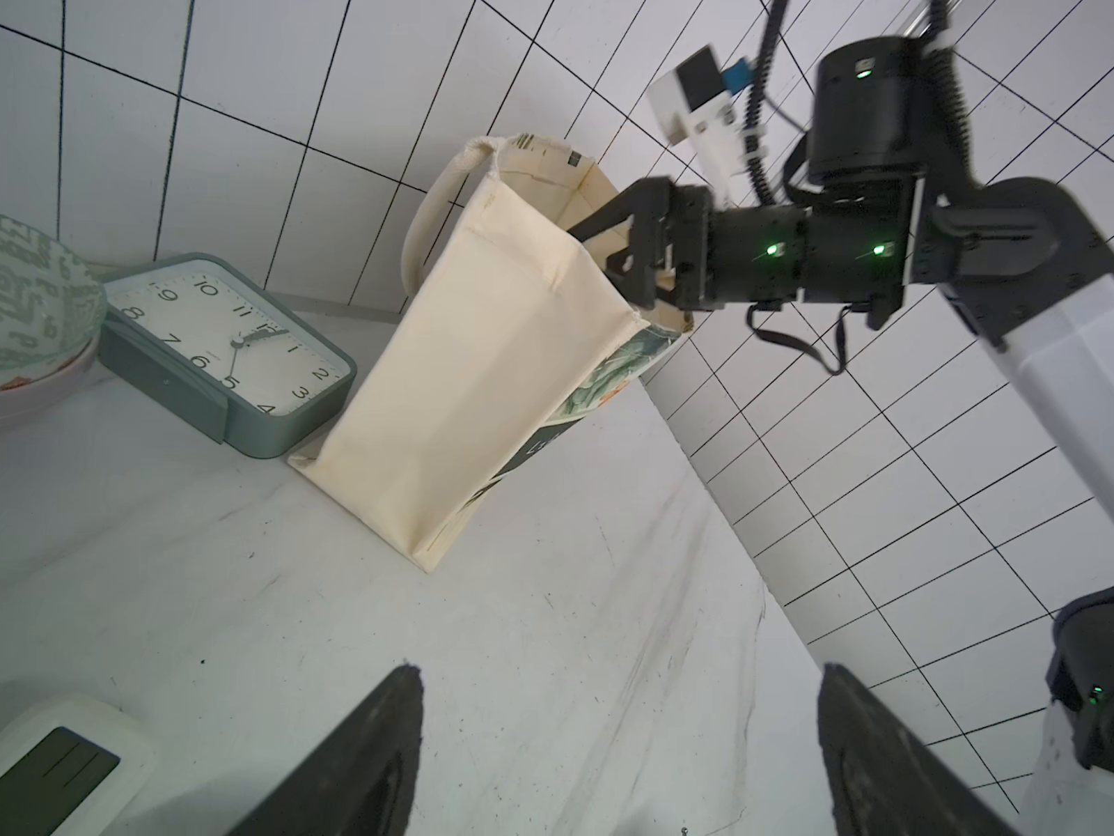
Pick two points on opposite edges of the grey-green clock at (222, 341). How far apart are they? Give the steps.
Real size ~ 10.9 cm
Edge pixels: (174, 412), (259, 288)
Size in the image = sqrt((259 - 174)**2 + (412 - 288)**2) = 150 px
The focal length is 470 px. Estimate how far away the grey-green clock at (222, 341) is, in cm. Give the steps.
Distance = focal length * real size / size in the image = 470 * 10.9 / 150 = 34.2 cm
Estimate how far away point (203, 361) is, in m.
0.317
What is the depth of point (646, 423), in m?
0.757
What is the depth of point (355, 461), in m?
0.350
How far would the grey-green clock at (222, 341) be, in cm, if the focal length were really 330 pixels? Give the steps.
Distance = focal length * real size / size in the image = 330 * 10.9 / 150 = 24.0 cm
